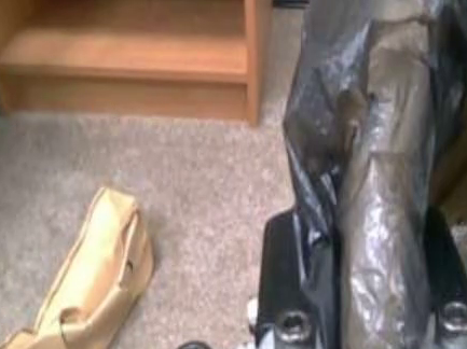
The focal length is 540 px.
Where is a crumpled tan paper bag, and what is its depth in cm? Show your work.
Location: (79, 293)
Opposite edges: (54, 280), (122, 325)
Size in pixels = sqrt((122 - 54)^2 + (325 - 280)^2) = 82 px
Physical size ≈ 7.7 cm
Depth = focal length * physical size / size in pixels = 540 * 7.7 / 82 = 50.7 cm
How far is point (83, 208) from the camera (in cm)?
66.6
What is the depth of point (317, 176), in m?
0.133
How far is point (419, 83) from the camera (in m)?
0.119
